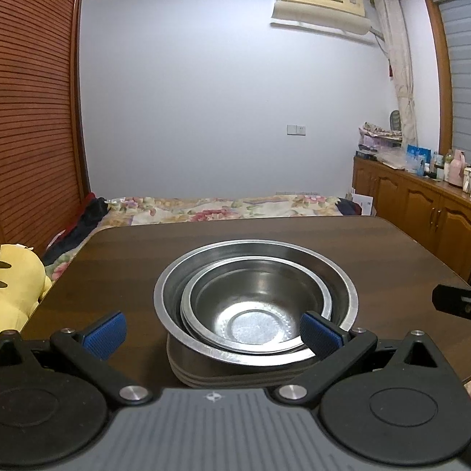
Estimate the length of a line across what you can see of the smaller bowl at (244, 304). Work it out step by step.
True size ~ 13.4 cm
Edge pixels: (180, 305), (331, 305)
Apparent size = 331 - 180 = 151 px
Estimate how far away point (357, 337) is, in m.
0.09
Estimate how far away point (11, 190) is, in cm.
73.4
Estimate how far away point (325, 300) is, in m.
0.22
